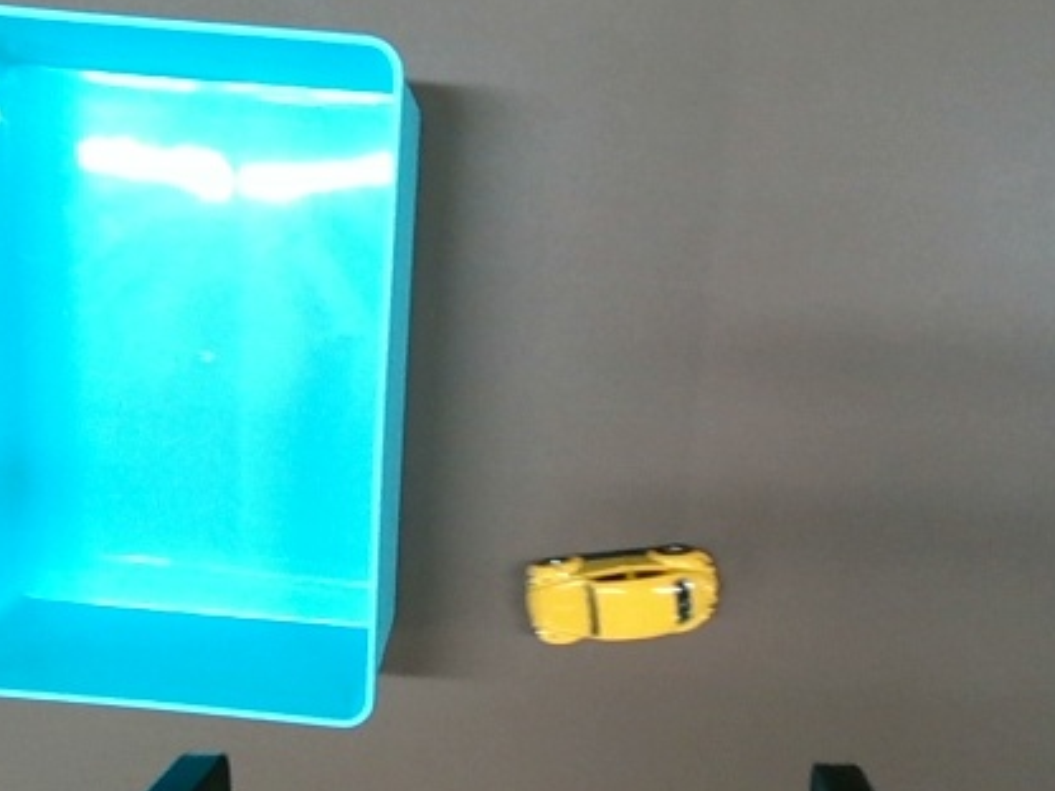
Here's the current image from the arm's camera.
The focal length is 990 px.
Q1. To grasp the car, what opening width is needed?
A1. Width-wise, the car comes in at 4.7 cm.

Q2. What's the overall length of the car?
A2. At full length, the car measures close to 10.9 cm.

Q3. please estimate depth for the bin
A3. The bin sits 55.0 cm from the camera.

